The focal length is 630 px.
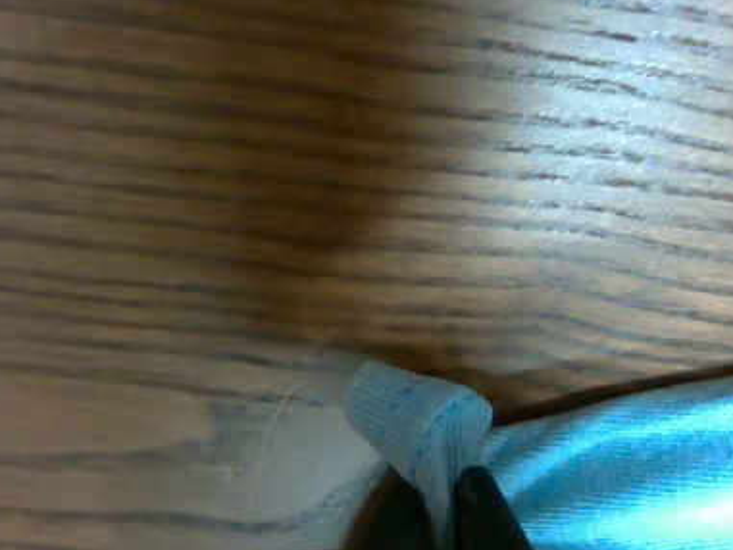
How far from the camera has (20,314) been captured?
0.110 metres

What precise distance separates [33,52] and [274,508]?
84 millimetres

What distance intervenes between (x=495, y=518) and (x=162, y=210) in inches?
2.65

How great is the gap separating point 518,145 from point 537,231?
0.014 m

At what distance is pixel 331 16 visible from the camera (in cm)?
9.0

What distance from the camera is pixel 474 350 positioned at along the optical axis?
0.104m

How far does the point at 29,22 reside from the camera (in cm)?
9.5

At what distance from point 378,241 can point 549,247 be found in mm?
27

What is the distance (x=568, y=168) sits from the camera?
0.305 ft

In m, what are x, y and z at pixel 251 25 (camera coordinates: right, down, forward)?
(-0.016, -0.036, 0.092)

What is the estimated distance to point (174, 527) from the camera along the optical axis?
0.120 m

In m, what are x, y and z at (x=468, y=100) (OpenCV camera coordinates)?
(0.015, -0.026, 0.092)

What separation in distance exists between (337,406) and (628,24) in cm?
7.6

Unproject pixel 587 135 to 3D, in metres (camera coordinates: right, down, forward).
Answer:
(0.034, -0.021, 0.091)

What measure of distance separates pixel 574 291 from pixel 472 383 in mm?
23

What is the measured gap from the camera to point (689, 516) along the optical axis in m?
0.100

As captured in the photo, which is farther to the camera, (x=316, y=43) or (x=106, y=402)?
(x=106, y=402)

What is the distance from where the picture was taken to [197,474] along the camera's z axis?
11.6 centimetres

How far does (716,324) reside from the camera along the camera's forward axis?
0.321ft
